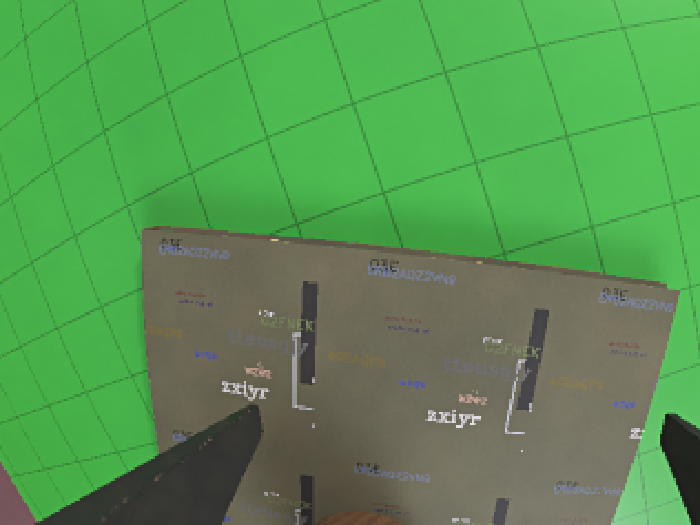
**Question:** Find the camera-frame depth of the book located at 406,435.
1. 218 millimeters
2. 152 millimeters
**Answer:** 2

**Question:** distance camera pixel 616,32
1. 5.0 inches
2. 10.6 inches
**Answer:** 1

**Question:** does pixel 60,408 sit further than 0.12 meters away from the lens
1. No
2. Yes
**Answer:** 2

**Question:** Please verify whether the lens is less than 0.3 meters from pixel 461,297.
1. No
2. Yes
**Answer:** 2

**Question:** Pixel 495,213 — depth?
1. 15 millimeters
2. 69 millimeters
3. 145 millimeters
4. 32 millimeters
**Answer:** 3

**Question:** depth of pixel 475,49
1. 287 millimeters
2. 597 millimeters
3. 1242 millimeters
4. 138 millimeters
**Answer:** 4

